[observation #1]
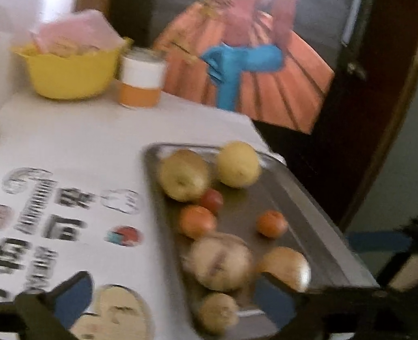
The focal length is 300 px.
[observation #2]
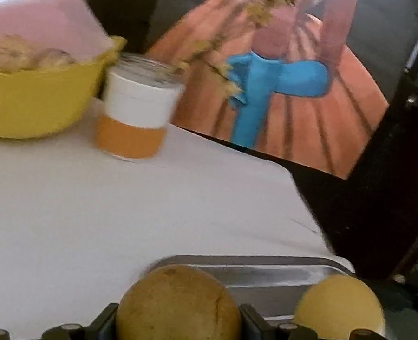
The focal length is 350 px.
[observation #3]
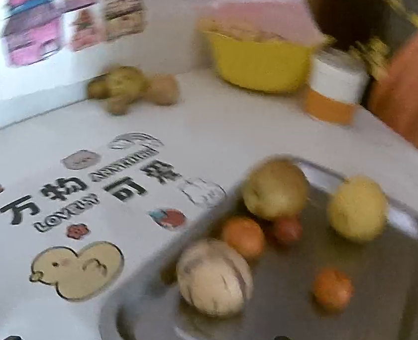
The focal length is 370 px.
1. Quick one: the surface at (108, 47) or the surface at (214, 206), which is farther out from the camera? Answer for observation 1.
It would be the surface at (108, 47).
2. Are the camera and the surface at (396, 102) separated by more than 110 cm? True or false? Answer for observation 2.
false
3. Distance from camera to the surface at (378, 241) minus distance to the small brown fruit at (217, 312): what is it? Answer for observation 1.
The surface at (378, 241) is 3 cm farther back.
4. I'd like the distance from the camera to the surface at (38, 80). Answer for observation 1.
45 cm, roughly.
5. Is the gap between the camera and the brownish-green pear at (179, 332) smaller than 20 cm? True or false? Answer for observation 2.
true
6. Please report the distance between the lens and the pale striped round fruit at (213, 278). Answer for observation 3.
The depth is 23 cm.
